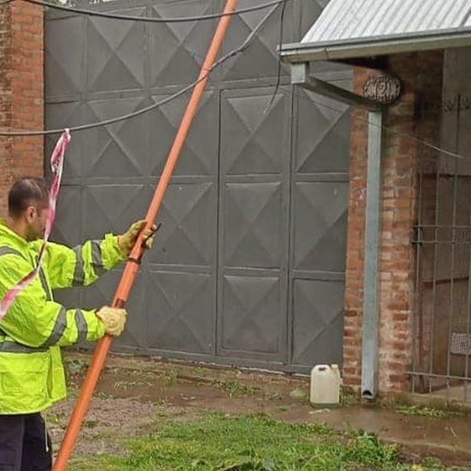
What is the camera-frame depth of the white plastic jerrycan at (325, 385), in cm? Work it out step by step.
Edges: (326, 364), (326, 406)
Physical size across the view ≈ 34.8 cm
Size in pixels = 406 - 364 = 42 px
Focal length ≈ 1000 px
Distance = focal length · physical size / size in pixels = 1000 · 34.8 / 42 = 828.6 cm
